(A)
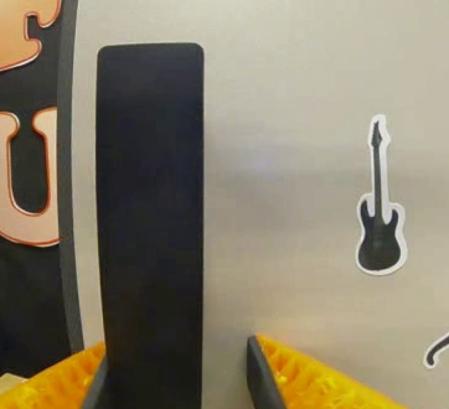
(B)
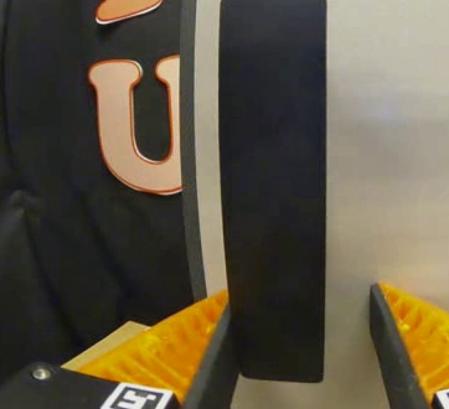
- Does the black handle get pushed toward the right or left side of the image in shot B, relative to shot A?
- right
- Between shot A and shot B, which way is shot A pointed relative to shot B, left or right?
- right
